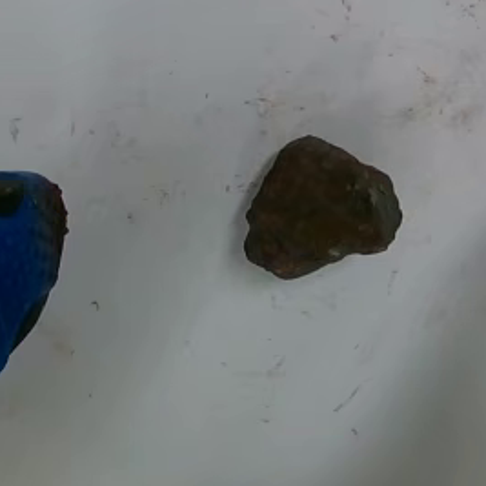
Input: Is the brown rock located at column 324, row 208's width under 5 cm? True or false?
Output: true
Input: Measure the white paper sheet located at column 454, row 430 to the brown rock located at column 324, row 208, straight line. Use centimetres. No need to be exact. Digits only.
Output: 7
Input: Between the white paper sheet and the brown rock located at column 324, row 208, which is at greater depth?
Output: white paper sheet
